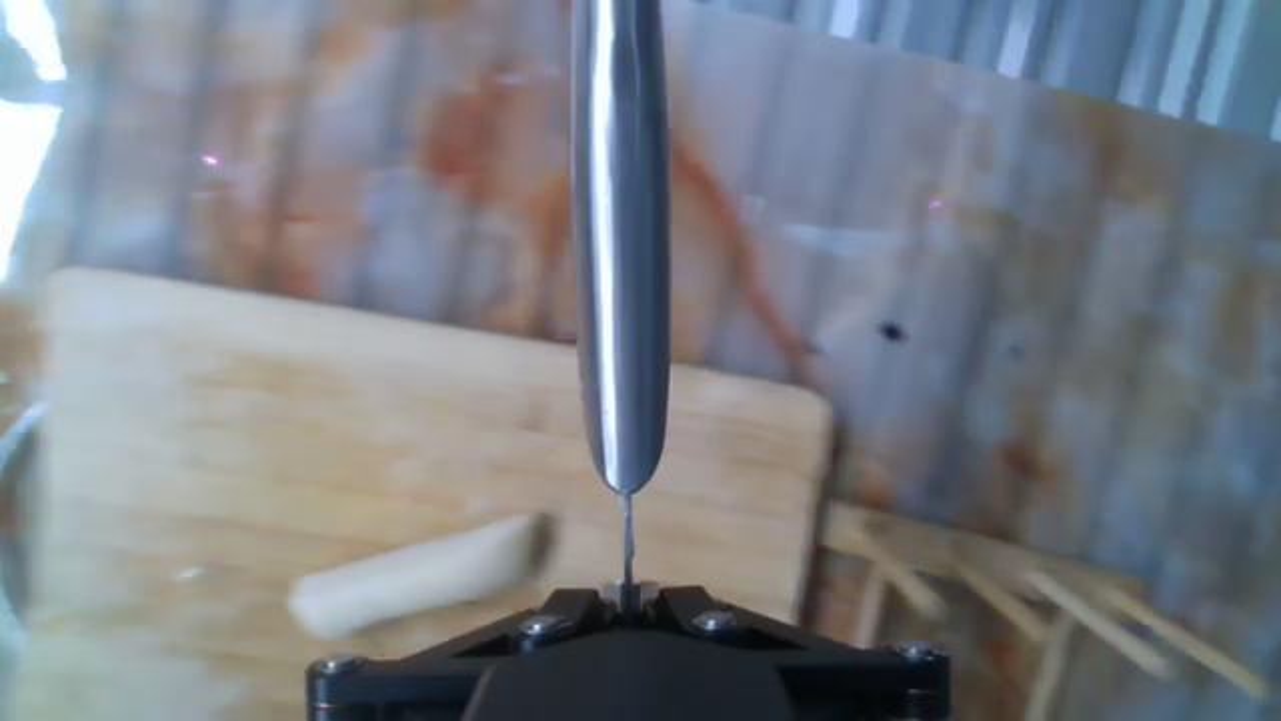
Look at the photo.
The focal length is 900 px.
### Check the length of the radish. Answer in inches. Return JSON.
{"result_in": 4.5}

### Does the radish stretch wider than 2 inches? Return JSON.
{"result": false}

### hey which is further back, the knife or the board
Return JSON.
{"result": "board"}

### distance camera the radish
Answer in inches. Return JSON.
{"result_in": 15.3}

